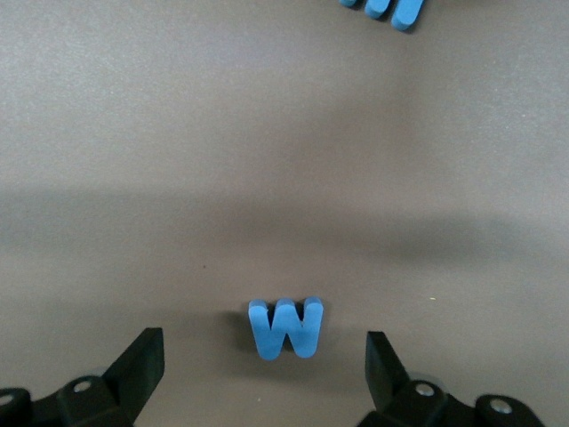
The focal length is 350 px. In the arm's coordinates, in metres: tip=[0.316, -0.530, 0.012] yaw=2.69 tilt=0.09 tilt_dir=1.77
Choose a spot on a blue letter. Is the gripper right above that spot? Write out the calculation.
Blue letter: at (303, 331)
Spot straight below the gripper: (265, 334)
Gap right in the picture ≈ 0.020 m
Gap up in the picture ≈ 0.001 m
Picture right, in the arm's axes = (cos(yaw), sin(yaw)) = (cos(2.69), sin(2.69)) = (-0.900, 0.436)
Picture up, in the arm's axes = (-sin(yaw), cos(yaw)) = (-0.436, -0.900)
Move = gap right · picture right + gap up · picture up = 0.020 · (-0.900, 0.436) + 0.001 · (-0.436, -0.900) = (-0.018, 0.008) m
Target = tip + move = (0.316, -0.530) + (-0.018, 0.008) = (0.298, -0.522) m
Length of the move = √((-0.018)² + 0.008²) = 0.01970 m
Lined up (within 0.02 m)? 0.01970 < 0.02, so yes
